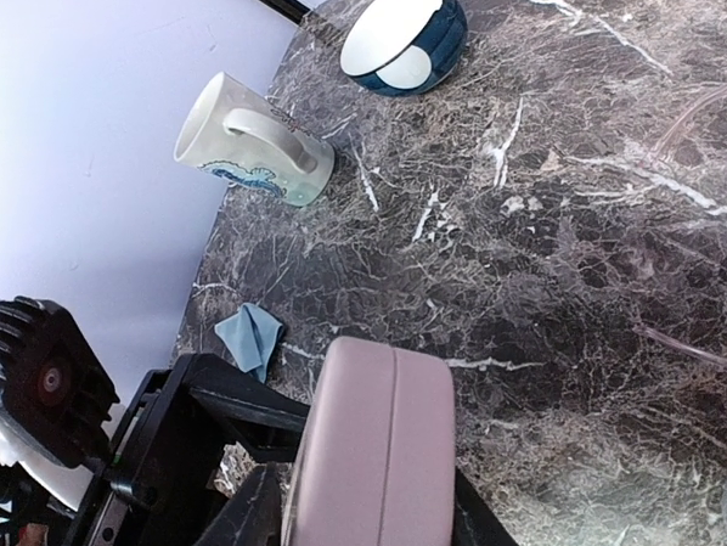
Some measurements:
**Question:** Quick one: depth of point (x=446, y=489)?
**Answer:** I'd say 7.4 cm.

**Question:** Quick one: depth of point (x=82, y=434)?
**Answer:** I'd say 9.7 cm.

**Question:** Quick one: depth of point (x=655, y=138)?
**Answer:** I'd say 18.3 cm.

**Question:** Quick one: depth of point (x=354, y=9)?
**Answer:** I'd say 50.5 cm.

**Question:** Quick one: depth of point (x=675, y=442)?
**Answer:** I'd say 14.0 cm.

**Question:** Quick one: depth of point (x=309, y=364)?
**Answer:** I'd say 34.2 cm.

